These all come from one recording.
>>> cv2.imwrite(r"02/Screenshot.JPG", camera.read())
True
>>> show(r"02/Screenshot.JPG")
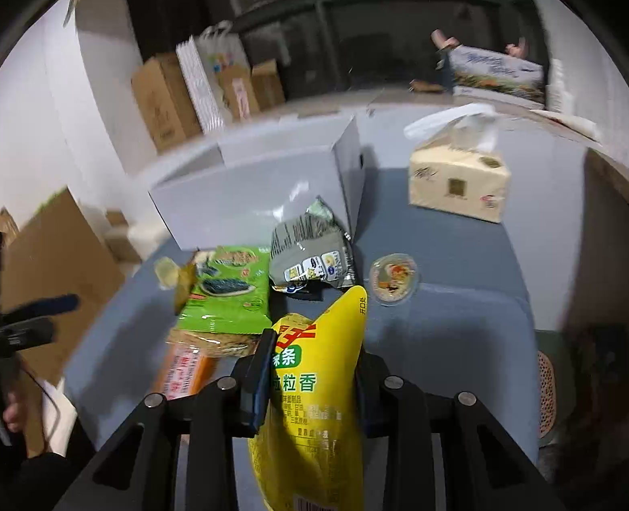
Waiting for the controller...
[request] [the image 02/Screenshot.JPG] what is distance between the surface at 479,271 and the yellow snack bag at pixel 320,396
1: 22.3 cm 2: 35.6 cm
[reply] 1
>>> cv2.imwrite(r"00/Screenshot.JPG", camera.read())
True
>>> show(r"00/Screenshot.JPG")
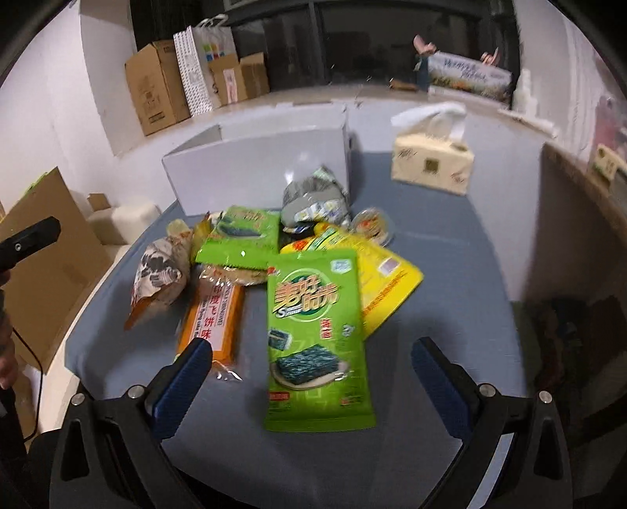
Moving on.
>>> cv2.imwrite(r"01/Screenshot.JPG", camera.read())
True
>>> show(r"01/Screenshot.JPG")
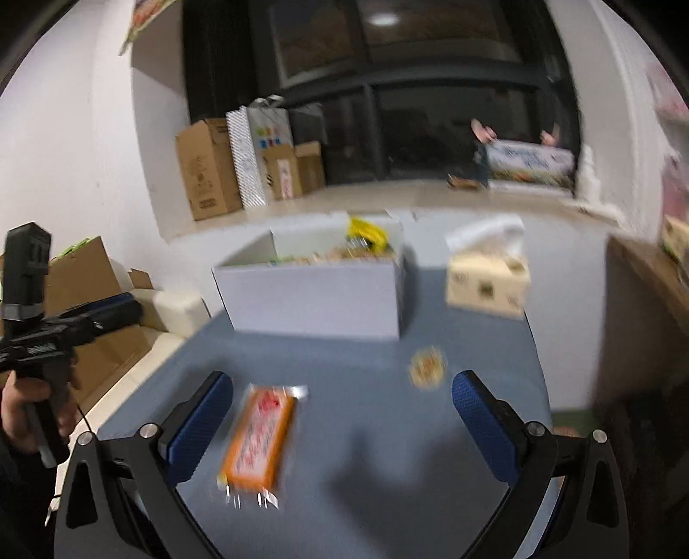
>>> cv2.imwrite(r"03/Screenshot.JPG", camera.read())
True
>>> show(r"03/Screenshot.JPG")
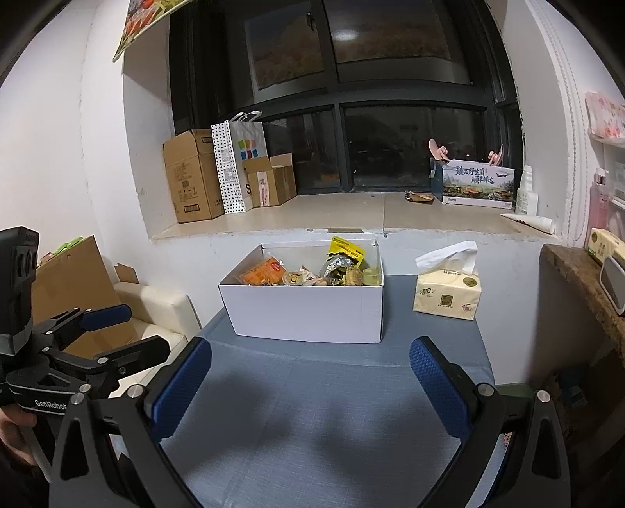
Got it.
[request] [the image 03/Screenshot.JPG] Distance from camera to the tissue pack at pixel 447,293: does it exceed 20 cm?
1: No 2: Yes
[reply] 2
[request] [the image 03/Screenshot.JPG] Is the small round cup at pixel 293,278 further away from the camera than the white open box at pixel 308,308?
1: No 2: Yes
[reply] 2
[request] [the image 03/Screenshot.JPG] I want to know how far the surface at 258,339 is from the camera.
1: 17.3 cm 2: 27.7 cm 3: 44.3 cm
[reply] 3
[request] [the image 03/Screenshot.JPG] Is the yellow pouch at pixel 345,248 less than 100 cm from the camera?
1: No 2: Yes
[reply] 2
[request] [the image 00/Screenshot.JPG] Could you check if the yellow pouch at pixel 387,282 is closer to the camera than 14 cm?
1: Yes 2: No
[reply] 2
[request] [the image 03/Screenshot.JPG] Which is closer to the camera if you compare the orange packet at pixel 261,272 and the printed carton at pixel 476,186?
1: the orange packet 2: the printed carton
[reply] 1
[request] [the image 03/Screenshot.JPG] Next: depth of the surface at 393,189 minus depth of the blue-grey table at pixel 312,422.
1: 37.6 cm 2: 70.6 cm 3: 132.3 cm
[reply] 2
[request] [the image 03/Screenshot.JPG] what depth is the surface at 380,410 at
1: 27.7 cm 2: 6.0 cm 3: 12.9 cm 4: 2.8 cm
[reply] 1
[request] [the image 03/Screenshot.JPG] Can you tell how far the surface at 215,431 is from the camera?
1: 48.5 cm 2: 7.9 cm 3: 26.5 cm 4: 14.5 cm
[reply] 3
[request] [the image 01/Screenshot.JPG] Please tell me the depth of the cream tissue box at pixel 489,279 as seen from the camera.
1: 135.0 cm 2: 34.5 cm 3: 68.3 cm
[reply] 2
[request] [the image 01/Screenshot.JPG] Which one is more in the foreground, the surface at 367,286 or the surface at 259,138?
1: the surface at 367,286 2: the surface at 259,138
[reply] 1
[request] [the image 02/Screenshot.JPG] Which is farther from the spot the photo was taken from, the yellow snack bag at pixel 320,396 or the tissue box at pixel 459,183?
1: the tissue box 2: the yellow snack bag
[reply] 1
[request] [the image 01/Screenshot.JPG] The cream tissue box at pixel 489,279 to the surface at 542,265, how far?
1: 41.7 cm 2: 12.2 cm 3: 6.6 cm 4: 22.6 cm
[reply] 4
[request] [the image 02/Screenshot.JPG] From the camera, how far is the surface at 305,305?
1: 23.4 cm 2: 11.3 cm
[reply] 1
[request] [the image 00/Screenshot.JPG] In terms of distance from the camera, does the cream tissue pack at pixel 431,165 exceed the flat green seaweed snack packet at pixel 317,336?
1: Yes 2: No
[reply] 1
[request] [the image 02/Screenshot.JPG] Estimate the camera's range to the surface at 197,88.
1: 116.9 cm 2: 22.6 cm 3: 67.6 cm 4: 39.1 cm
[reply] 3
